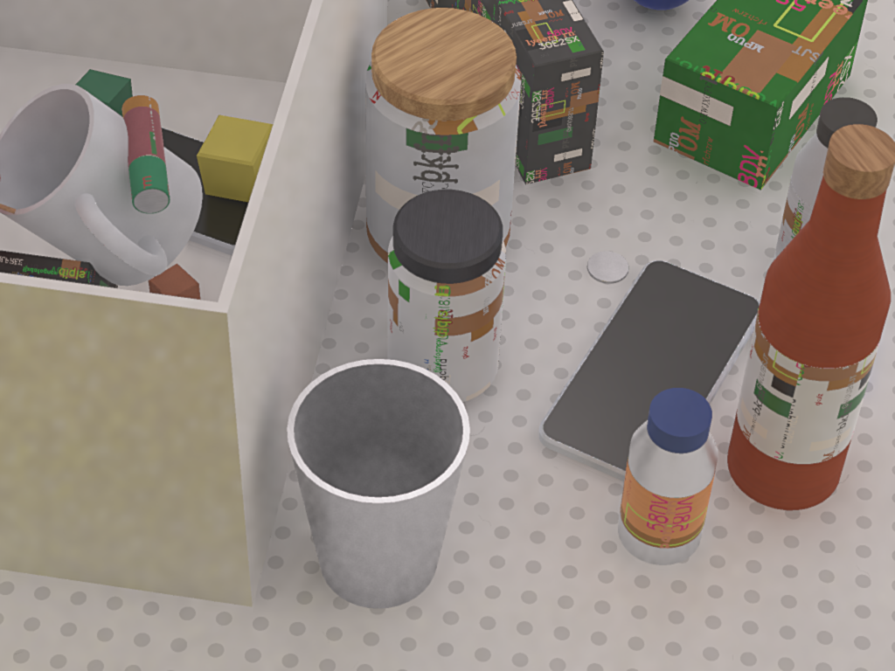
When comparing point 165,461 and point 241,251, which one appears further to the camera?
point 165,461

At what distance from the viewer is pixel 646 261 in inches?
45.61

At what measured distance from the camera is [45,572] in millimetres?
1006

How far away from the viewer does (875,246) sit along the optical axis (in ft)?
3.044

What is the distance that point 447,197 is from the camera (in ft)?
3.381

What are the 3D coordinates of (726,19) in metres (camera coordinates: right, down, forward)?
(0.165, -0.187, 1.195)

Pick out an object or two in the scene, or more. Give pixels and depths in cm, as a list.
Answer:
- box (754,81): 116.0 cm
- jar (447,288): 101.3 cm

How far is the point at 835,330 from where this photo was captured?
94.0 cm

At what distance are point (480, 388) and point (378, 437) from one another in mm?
99

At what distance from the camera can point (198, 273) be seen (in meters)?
1.140

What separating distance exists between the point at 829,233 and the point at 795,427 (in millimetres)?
122

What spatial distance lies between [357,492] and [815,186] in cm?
29.5

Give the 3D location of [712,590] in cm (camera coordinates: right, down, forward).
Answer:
(13.3, 12.8, 101.3)

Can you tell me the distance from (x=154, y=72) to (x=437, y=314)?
0.323 meters

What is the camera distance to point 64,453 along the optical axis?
0.926 m

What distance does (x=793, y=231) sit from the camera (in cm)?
111.1
